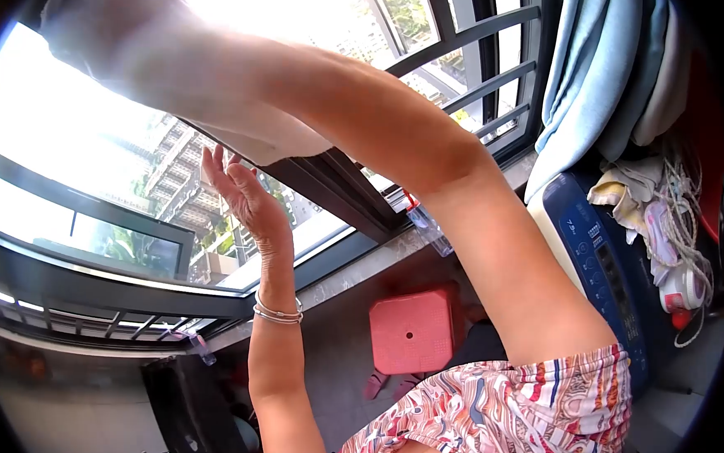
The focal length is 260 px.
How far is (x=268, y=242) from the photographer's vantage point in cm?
26.6

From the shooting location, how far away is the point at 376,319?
839 mm

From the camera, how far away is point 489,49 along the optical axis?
0.378 meters

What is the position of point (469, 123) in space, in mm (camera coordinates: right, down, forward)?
(317, -302, 657)

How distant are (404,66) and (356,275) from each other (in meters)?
0.572

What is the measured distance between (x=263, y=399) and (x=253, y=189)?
24.6cm

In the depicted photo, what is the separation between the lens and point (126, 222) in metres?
0.805

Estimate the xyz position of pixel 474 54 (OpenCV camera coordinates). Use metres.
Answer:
(0.239, -0.356, 0.404)

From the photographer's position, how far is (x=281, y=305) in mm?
274

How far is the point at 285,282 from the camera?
0.280 m

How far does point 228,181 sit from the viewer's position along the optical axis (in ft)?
0.810

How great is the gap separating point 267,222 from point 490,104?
618 millimetres

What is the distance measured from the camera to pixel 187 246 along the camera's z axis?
3.176 ft

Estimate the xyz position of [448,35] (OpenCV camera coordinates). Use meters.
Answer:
(0.122, -0.260, 0.263)

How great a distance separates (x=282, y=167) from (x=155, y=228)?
0.978 m

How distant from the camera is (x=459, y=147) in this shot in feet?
0.501
